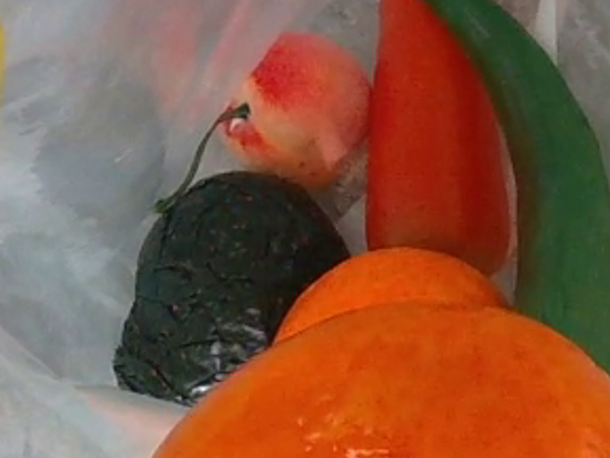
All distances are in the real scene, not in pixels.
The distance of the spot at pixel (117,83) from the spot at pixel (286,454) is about 9.6 inches.
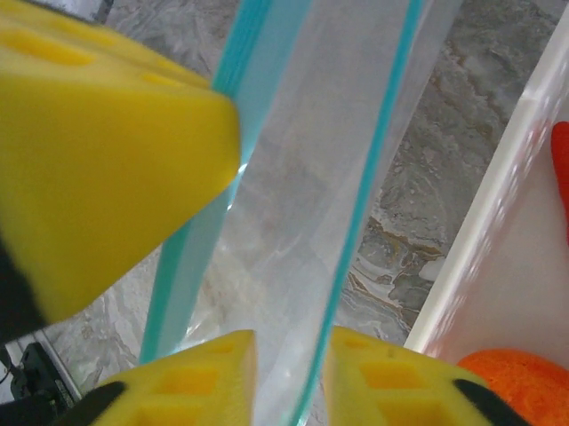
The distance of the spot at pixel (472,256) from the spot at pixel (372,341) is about 3.0 inches.
